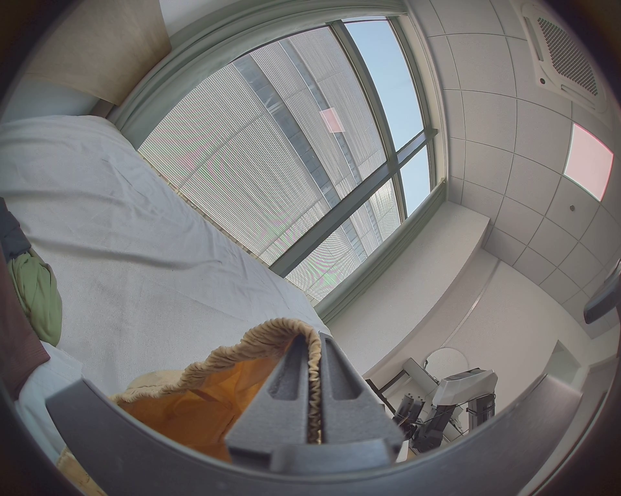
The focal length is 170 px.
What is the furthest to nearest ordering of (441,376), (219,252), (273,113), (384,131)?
(441,376)
(384,131)
(273,113)
(219,252)

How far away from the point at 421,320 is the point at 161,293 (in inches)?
86.75

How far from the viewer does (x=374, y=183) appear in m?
1.498

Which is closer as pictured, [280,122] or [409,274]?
[280,122]

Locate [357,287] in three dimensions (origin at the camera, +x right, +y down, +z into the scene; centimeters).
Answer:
(56.4, 46.2, 193.5)

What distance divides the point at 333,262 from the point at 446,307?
1.946 metres

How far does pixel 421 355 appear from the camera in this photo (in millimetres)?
1848

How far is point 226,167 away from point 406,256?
226.3 centimetres

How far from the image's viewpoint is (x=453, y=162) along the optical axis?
5.432ft

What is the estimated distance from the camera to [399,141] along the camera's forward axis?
154.6 centimetres

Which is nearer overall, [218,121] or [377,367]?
[218,121]

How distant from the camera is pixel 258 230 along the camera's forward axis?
127.7 cm

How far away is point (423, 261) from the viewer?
1933mm

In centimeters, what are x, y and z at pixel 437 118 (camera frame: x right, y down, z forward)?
(157.8, -162.0, 141.9)

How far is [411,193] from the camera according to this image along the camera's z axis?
6.512 feet

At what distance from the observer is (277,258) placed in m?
1.503

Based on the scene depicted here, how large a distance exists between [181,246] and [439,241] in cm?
267.0

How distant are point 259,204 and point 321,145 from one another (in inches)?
26.42

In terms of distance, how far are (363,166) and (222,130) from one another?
124.6 centimetres

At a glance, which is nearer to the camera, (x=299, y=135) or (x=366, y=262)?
(x=299, y=135)

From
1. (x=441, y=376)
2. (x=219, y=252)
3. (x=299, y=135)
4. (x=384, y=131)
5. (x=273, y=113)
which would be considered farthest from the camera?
(x=441, y=376)

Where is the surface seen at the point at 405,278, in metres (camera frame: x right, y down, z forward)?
(1.206, 0.384, 1.935)

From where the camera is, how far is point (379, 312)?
185.9cm
